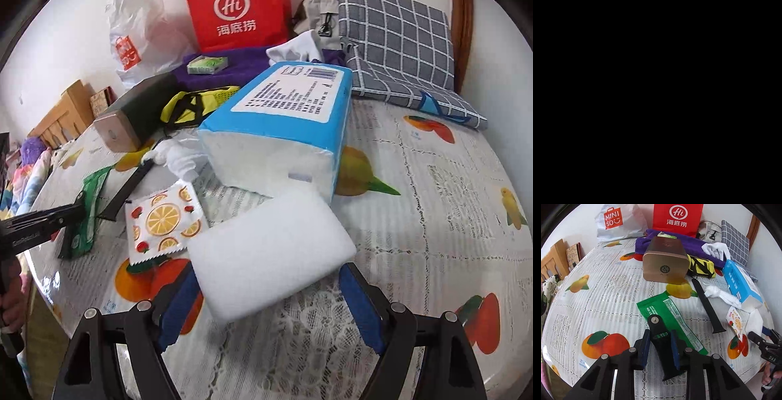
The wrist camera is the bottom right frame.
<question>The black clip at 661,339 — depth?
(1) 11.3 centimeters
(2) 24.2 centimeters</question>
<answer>1</answer>
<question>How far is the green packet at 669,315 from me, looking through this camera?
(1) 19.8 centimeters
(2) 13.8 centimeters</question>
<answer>2</answer>
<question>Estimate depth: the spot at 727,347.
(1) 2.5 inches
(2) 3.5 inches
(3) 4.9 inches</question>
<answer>3</answer>
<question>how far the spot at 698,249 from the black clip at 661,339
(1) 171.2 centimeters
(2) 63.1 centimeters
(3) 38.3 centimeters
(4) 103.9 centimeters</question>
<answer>3</answer>
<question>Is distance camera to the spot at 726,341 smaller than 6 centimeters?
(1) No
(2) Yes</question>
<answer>1</answer>
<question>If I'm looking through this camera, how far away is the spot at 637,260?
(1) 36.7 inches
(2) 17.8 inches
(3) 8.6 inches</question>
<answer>3</answer>
